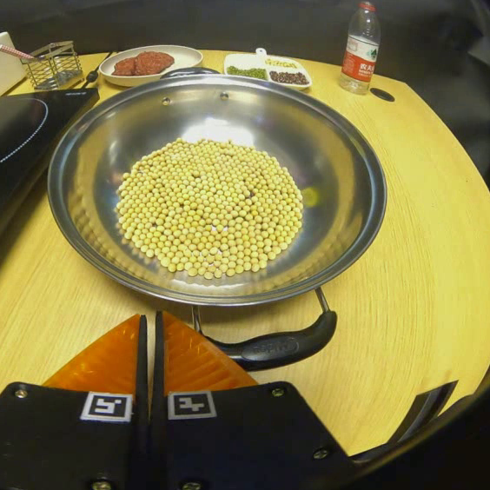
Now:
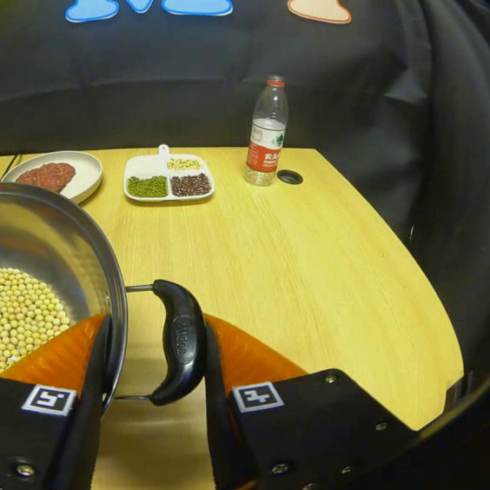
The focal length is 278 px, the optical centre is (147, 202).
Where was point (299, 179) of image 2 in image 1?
[391, 98]
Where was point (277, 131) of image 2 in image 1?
[371, 45]
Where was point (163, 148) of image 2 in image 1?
[260, 50]
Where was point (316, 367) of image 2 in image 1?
[410, 251]
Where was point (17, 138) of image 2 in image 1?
[114, 38]
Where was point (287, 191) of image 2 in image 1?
[380, 103]
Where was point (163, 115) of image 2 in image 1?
[259, 28]
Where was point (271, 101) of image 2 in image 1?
[364, 22]
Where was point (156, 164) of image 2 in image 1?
[254, 60]
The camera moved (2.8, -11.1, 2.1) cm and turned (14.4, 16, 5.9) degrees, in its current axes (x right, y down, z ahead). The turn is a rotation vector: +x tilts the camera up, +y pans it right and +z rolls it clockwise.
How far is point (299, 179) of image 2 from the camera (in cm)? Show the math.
In image 1: (391, 98)
Lens distortion: too large to triangulate
Depth by eye ≈ 50.0 cm
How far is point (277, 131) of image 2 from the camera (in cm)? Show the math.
In image 1: (371, 45)
Lens distortion: too large to triangulate
Depth by eye ≈ 42.0 cm
